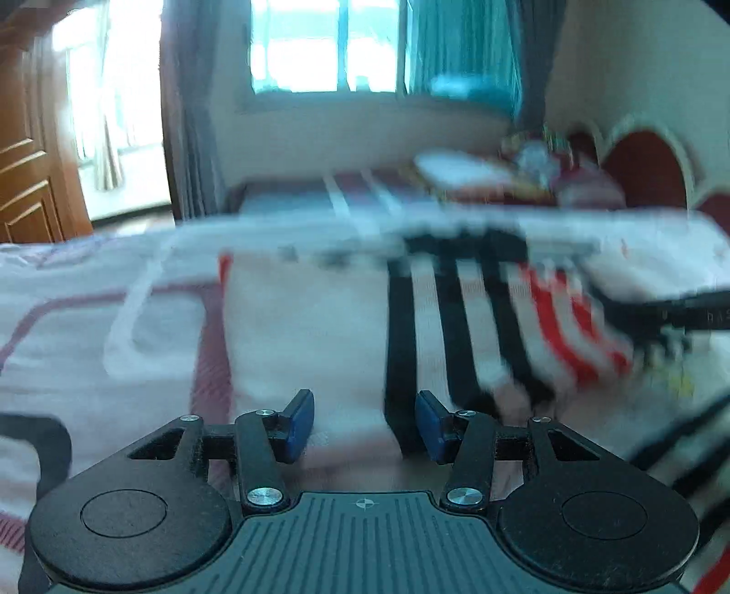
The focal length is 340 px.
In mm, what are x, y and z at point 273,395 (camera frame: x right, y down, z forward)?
(-49, 41, 170)

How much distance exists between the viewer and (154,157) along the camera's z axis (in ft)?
8.290

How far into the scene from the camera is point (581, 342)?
0.208 m

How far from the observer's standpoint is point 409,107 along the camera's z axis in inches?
64.97

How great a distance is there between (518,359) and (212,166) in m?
1.704

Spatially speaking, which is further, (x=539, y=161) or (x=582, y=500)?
(x=539, y=161)

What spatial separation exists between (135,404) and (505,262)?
1.088 ft

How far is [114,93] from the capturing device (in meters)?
2.033

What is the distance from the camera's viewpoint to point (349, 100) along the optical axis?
1.560 meters

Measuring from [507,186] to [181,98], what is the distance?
151.4 cm

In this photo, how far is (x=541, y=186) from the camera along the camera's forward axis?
1.364 metres

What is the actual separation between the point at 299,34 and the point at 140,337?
6.209ft

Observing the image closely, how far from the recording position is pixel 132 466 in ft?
0.207

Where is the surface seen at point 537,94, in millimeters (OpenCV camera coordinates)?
(1047, -1368, 1600)

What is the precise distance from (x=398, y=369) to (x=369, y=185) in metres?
1.525

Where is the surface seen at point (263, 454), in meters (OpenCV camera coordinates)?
(-0.026, 0.035, 0.079)

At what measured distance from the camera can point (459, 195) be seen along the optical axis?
122.4 centimetres

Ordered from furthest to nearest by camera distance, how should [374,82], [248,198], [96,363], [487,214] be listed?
[374,82] → [248,198] → [487,214] → [96,363]

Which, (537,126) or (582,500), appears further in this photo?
(537,126)

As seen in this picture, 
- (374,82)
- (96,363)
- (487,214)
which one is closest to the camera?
(96,363)

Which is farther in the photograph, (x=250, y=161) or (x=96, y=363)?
(x=250, y=161)

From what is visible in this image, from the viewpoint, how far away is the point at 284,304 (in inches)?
8.81

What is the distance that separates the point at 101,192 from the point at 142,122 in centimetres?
77.7
